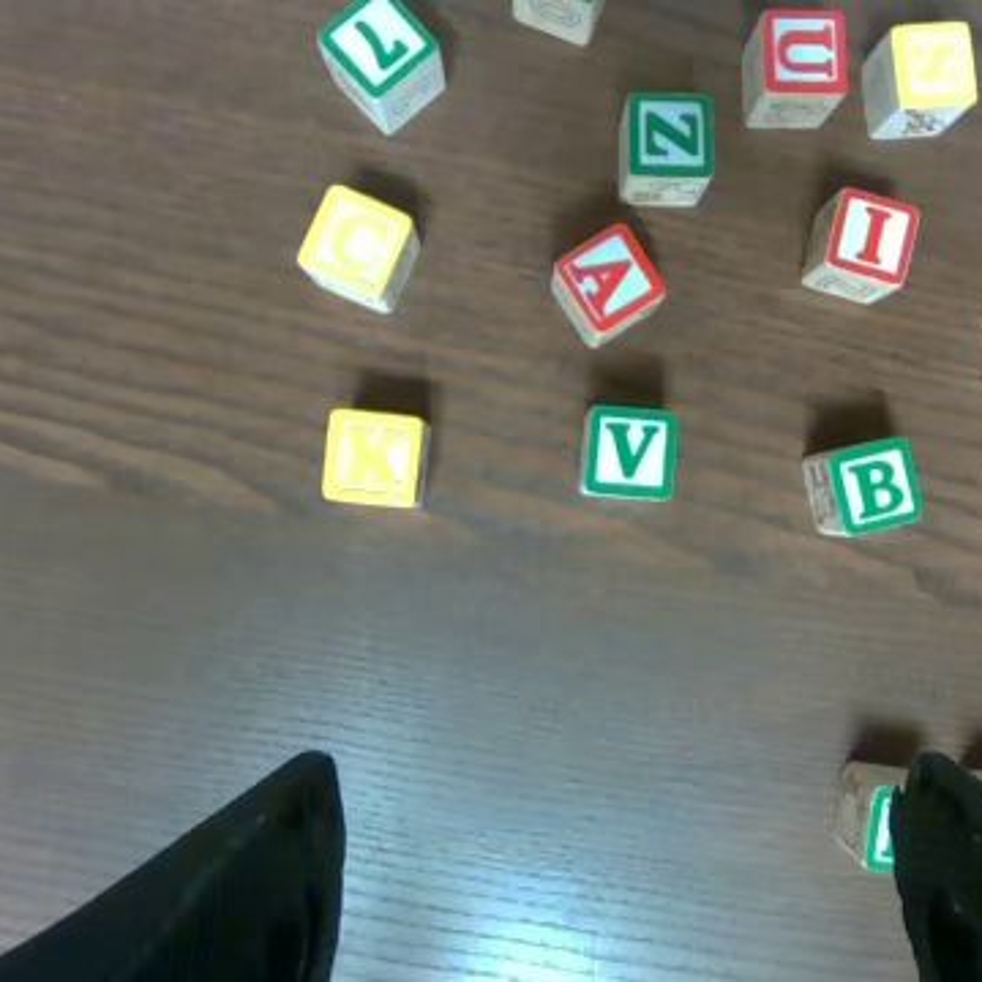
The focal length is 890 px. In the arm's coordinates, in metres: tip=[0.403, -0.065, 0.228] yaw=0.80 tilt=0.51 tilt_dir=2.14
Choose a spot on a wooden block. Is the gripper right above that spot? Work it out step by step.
Wooden block: pixel (361, 244)
Where the gripper would land: (526, 607)
Offset right in the image ≈ -0.058 m
Offset up in the image ≈ 0.123 m
Image right, in the arm's axes = (cos(yaw), sin(yaw)) = (cos(0.80), sin(0.80)) = (0.697, 0.717)
Image up, in the arm's axes = (-sin(yaw), cos(yaw)) = (-0.717, 0.697)
Move = offset right × image right + offset up × image up = -0.058 × (0.697, 0.717) + 0.123 × (-0.717, 0.697) = (-0.129, 0.044) m
New position = tip + move = (0.403, -0.065) + (-0.129, 0.044) = (0.274, -0.021) m
Length of the move = √((-0.129)² + 0.044²) = 0.136 m
Lined up (within 0.02 m)? 0.136 ≥ 0.02, so no
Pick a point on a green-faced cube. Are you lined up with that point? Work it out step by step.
Green-faced cube: pixel (664, 135)
Where the gripper would land: (526, 607)
Offset right in the image ≈ 0.043 m
Offset up in the image ≈ 0.166 m
Image right, in the arm's axes = (cos(yaw), sin(yaw)) = (cos(0.80), sin(0.80)) = (0.697, 0.717)
Image up, in the arm's axes = (-sin(yaw), cos(yaw)) = (-0.717, 0.697)
Move = offset right × image right + offset up × image up = 0.043 × (0.697, 0.717) + 0.166 × (-0.717, 0.697) = (-0.089, 0.147) m
New position = tip + move = (0.403, -0.065) + (-0.089, 0.147) = (0.314, 0.082) m
Length of the move = √((-0.089)² + 0.147²) = 0.172 m
Lined up (within 0.02 m)? 0.172 ≥ 0.02, so no
